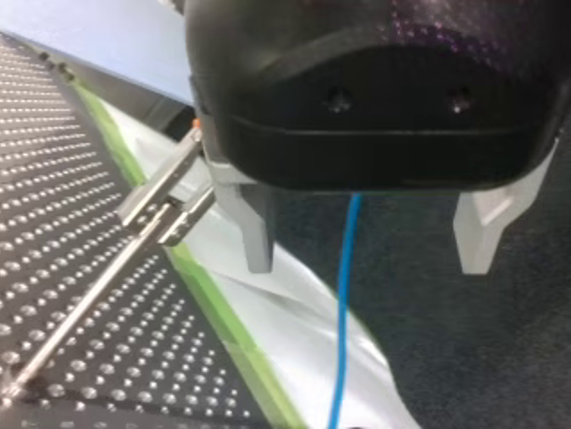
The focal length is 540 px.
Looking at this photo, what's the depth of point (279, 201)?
Roughly 963 millimetres.

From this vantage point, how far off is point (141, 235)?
Roughly 254 millimetres.

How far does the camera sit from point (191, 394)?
Roughly 373 millimetres.

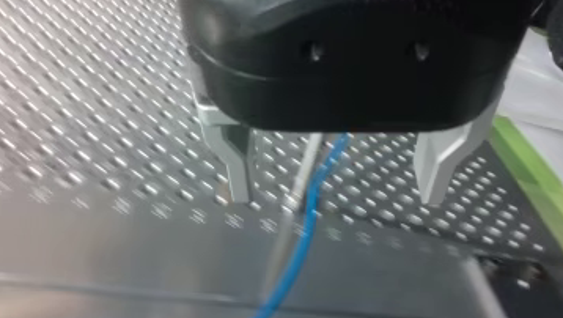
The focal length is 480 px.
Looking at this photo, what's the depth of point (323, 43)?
Roughly 78 millimetres.

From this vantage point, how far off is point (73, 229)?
Roughly 242 millimetres.

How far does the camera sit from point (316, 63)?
Roughly 82 millimetres.

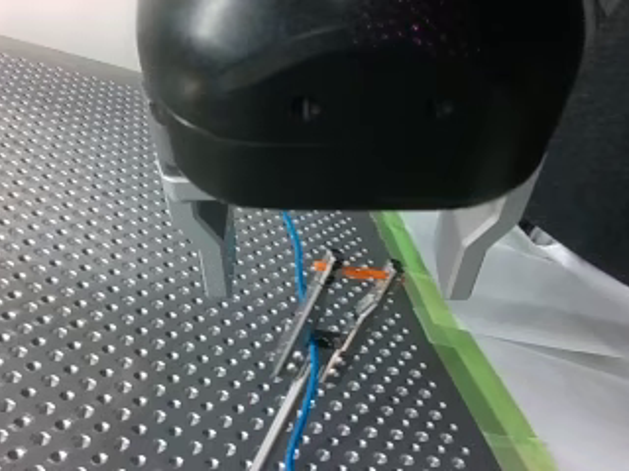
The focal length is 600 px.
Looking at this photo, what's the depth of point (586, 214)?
Roughly 849 millimetres.

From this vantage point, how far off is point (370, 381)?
Roughly 434 millimetres.

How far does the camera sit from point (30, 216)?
Roughly 450 millimetres.

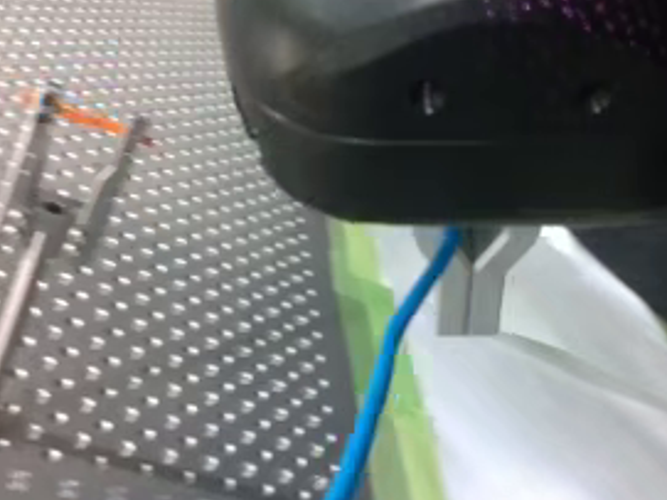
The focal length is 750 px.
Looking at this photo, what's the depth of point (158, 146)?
Roughly 553 millimetres.

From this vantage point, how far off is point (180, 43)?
Roughly 690 millimetres.

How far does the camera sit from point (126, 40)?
Roughly 646 millimetres.

